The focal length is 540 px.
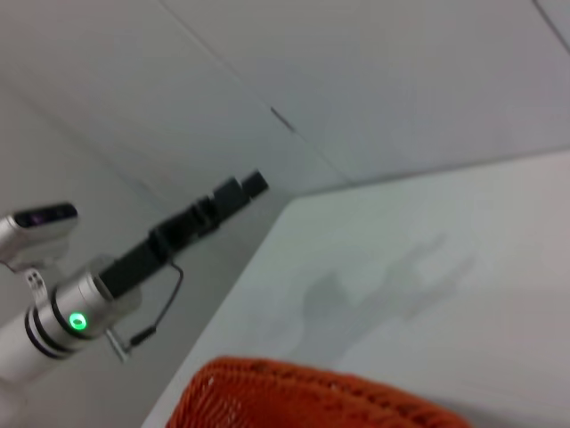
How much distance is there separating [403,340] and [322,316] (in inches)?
5.42

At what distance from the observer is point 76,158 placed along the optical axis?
1.12 m

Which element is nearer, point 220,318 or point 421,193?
point 421,193

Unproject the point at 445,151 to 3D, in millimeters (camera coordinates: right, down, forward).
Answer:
(169, -70, 591)

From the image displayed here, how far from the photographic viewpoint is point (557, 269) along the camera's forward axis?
16.68 inches

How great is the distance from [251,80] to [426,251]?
296mm

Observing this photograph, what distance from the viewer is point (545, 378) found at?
1.218 ft

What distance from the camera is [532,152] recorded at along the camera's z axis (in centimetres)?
52.9

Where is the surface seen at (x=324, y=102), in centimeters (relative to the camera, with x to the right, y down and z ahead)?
(3.9, -13.0, 62.7)

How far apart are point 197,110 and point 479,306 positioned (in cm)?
49.3

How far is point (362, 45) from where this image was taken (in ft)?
1.74

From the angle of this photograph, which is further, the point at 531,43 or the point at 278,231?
the point at 278,231

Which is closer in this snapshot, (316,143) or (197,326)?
(316,143)

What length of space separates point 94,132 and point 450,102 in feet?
2.36

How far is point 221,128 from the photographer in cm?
78.6

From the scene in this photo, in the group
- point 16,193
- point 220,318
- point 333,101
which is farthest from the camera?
point 16,193

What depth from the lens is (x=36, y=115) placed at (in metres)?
1.09

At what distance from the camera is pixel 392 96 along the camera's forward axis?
0.56 m

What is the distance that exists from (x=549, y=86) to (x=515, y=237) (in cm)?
13.0

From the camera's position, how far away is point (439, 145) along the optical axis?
1.932 feet

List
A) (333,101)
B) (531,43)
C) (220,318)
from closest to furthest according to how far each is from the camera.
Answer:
1. (531,43)
2. (333,101)
3. (220,318)

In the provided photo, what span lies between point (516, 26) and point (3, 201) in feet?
3.06

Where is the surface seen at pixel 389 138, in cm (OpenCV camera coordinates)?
(11.3, -8.8, 62.0)
